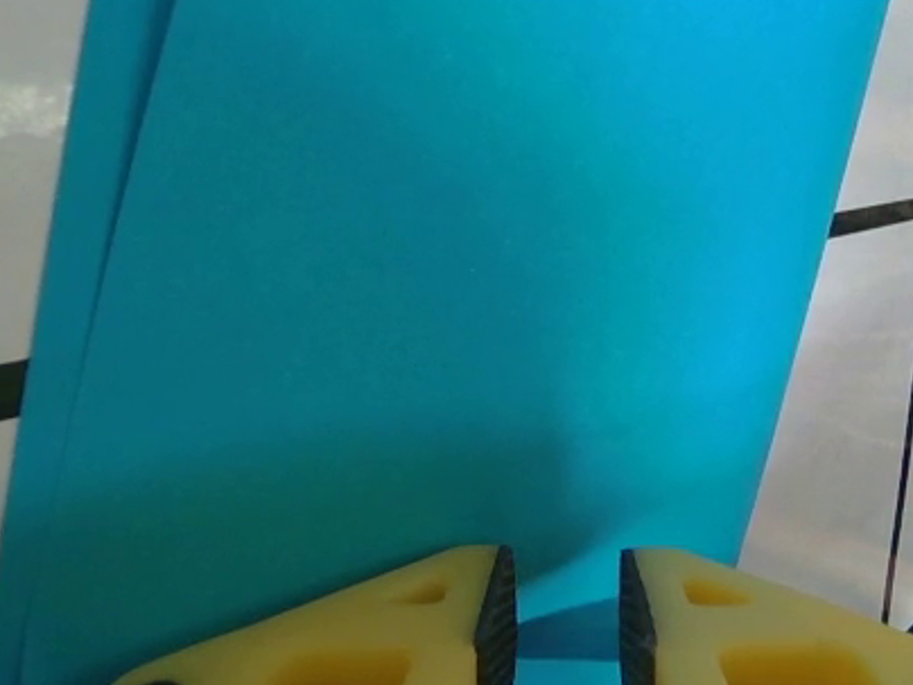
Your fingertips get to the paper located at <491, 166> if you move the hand one centimetre to the left, four centimetres up and one centimetre forward.
